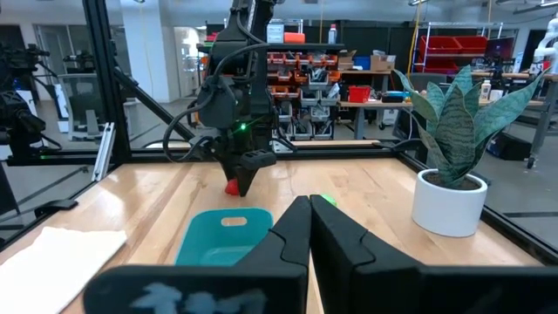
the surface at column 411, row 49 distance from lens: 3.49 m
distance between the surface at column 473, row 241 and the surface at column 532, row 171: 3.26 m
camera-to-surface at column 426, row 250 distance: 0.39 m
the surface at column 473, row 241 camera range: 0.40 m
the surface at column 532, row 171 rearward offset from the surface at column 185, row 221: 2.33 m
